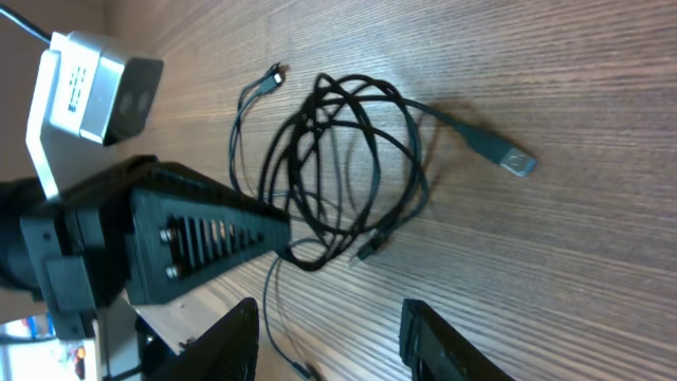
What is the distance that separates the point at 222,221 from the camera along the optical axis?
173mm

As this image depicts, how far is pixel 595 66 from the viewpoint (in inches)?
6.69

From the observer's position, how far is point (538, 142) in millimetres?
190

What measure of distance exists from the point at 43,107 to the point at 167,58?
454 millimetres

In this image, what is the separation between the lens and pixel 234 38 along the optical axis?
39.8 cm

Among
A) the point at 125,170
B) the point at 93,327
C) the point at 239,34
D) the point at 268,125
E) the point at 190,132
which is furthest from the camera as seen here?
the point at 190,132

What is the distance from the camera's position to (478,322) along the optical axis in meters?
0.222

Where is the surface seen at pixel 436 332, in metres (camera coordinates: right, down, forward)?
(0.021, 0.030, 0.072)

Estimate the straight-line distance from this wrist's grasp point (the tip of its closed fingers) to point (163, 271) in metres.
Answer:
0.112

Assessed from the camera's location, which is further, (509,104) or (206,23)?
(206,23)

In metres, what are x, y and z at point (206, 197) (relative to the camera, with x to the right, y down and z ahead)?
(-0.065, 0.004, 0.173)

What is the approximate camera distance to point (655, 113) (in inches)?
6.15

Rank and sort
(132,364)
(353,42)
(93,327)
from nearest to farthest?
(93,327), (353,42), (132,364)

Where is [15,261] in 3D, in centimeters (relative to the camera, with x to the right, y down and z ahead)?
(-14.6, 3.3, 15.6)

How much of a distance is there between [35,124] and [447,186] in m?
0.222

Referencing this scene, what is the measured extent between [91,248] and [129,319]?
2.337 metres

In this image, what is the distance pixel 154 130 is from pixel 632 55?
0.633m

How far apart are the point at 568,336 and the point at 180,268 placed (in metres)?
0.211

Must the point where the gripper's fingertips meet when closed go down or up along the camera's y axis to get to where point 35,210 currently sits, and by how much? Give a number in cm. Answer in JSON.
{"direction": "up", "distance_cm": 2.7}

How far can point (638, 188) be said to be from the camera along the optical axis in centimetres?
16.2

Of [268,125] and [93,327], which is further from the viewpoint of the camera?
[268,125]

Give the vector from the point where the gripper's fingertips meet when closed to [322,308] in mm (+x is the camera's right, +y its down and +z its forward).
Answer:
(-12, 78, 232)

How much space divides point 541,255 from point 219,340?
0.188 metres

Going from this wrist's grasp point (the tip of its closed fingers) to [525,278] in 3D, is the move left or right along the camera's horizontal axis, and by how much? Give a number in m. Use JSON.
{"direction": "right", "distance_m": 0.112}

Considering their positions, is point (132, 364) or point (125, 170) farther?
point (132, 364)

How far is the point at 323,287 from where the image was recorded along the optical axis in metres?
0.324

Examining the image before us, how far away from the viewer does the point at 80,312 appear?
14.5cm
